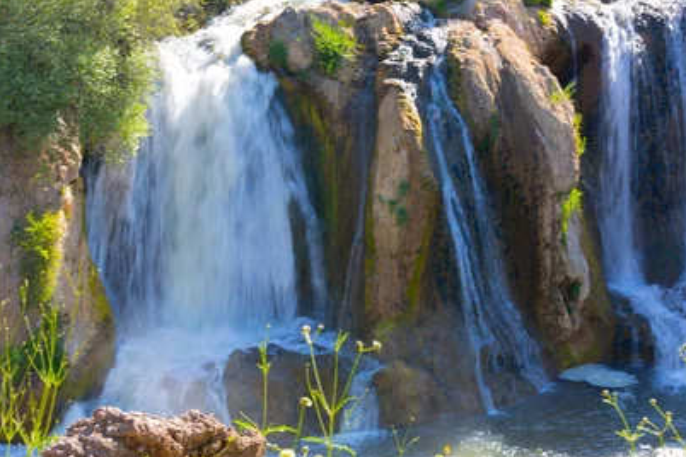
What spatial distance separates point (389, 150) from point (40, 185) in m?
4.34

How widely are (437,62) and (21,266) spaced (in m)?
6.25

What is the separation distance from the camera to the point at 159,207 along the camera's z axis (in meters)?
15.4

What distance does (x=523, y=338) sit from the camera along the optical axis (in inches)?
574

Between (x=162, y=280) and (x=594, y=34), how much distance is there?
7.74 m

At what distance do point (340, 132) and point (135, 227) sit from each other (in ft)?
10.1

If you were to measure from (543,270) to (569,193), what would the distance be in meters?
1.09

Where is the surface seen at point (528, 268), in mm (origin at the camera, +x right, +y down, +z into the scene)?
(2490, 539, 14877)

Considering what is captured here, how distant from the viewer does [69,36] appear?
1405 centimetres

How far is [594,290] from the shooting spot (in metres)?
15.2

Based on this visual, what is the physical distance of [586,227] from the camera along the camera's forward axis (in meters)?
15.7

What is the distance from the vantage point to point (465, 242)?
47.4 ft

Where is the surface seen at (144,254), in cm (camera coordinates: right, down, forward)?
(-270, 36, 1519)

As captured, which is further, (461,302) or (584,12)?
(584,12)

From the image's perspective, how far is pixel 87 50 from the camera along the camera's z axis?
14.1 meters

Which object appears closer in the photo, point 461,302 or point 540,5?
point 461,302

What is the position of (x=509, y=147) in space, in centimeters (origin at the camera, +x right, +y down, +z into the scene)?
(226, -110, 1503)

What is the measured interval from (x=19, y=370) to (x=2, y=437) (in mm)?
863

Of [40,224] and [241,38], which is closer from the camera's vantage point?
[40,224]

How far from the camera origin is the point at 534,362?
14457 mm

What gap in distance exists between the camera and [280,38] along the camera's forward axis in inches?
632
